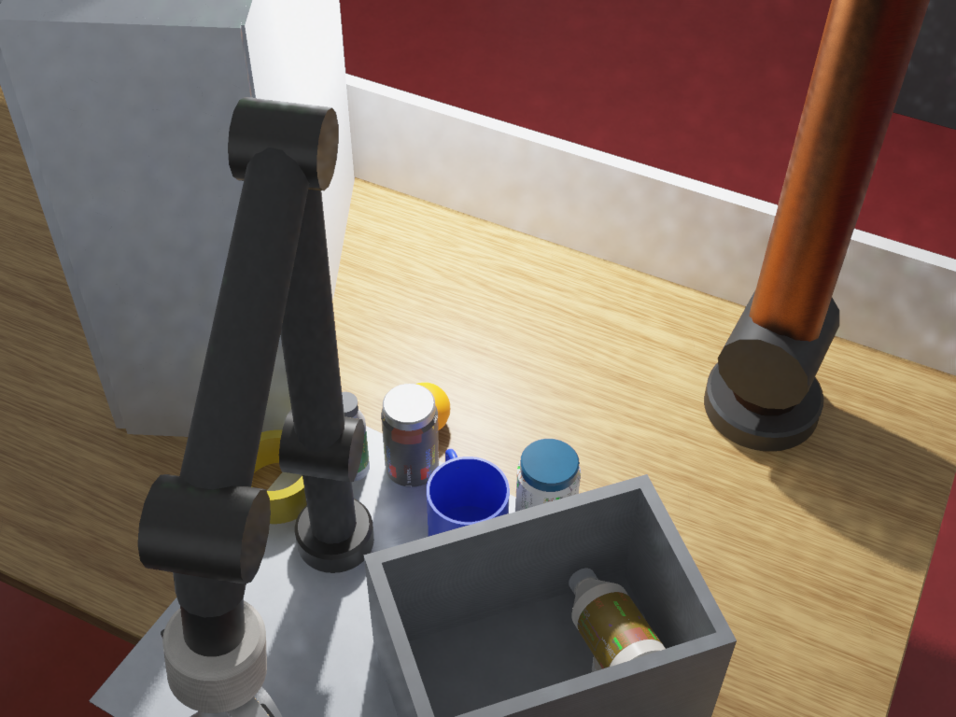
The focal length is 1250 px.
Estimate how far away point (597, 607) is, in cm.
126.0
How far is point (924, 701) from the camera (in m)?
1.997
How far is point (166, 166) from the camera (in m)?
1.196
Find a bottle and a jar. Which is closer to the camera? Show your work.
Bottle: at (610, 621), depth ~ 124.1 cm
Jar: at (410, 434), depth ~ 138.7 cm
Compare the depths: 124.1 < 138.7
Closer: bottle
